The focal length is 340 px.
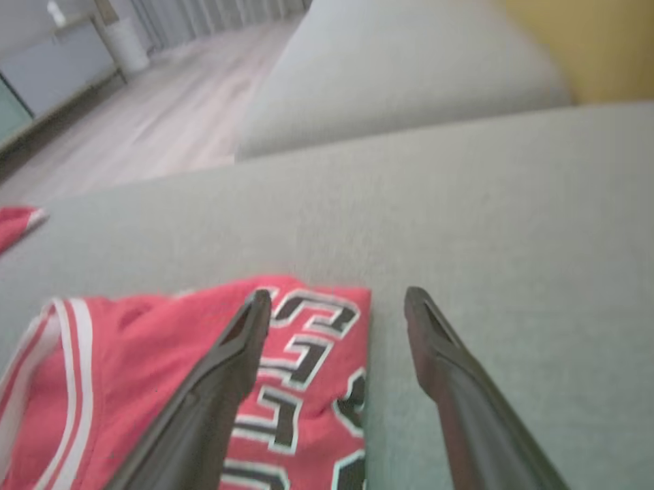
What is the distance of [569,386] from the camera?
0.161 metres

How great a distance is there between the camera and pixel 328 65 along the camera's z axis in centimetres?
65.9

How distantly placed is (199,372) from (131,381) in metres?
0.129

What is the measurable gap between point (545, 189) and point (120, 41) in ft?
11.162

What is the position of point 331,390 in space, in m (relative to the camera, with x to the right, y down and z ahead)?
(0.002, 0.071, 0.157)

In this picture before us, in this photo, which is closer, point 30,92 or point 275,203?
point 275,203

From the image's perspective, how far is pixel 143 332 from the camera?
0.182 meters

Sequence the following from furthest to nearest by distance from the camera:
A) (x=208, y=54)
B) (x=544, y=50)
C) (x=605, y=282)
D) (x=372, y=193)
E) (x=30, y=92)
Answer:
(x=208, y=54)
(x=30, y=92)
(x=544, y=50)
(x=372, y=193)
(x=605, y=282)

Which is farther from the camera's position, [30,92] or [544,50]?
[30,92]

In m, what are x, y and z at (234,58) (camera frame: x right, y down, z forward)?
(-0.648, -1.296, 2.444)

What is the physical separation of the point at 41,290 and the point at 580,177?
1.621 feet

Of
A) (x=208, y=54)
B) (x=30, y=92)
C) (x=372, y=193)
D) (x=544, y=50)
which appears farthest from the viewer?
(x=208, y=54)

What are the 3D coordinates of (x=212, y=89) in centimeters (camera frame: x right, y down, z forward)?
(-66.3, -90.2, 203.1)

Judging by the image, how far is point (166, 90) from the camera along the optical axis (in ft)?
7.457

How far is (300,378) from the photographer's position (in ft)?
0.512

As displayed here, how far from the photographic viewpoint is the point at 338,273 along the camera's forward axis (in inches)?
9.57

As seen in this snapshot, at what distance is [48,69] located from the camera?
2.047 metres

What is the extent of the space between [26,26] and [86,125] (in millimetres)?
811

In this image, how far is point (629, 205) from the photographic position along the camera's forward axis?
0.778 feet

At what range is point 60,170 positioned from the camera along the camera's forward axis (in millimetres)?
1694

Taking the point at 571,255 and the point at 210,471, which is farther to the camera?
the point at 571,255

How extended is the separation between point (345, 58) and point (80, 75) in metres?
2.431

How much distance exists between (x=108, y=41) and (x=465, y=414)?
3.318m
